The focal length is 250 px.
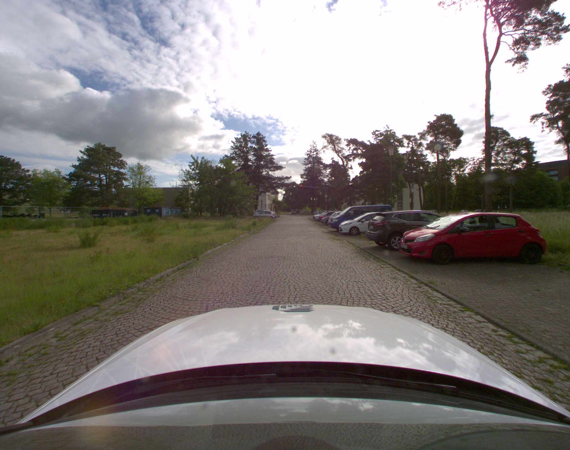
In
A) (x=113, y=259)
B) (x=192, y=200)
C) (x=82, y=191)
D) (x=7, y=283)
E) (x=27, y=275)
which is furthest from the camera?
(x=82, y=191)

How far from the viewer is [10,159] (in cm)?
7007

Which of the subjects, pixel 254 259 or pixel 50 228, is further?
pixel 50 228

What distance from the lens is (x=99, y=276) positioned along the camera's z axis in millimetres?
5233

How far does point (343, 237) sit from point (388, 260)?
7.54 metres

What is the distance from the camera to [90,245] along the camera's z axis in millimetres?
10795

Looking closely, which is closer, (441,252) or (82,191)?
(441,252)

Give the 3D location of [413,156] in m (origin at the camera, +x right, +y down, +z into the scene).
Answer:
(32.99, -17.48, 62.53)

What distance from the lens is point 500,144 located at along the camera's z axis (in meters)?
57.9

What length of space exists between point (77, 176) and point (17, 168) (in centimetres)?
2840

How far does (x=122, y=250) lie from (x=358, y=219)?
1300cm

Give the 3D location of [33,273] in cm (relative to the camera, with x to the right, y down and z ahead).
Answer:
(-612, 114, 630)

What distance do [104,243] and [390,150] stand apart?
15.9 m

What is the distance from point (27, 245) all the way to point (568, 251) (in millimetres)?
20162

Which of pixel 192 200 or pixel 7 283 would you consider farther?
pixel 192 200

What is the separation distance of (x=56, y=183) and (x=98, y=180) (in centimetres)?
1256

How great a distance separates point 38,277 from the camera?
19.4 ft

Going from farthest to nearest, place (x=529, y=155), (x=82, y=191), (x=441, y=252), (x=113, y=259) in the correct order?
(x=82, y=191), (x=529, y=155), (x=113, y=259), (x=441, y=252)

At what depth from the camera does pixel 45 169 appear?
66.9m

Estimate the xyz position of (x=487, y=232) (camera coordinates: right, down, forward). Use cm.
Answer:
(590, 22, 720)

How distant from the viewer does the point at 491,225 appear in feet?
28.0

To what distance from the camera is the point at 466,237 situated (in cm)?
725

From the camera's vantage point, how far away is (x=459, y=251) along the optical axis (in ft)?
23.8
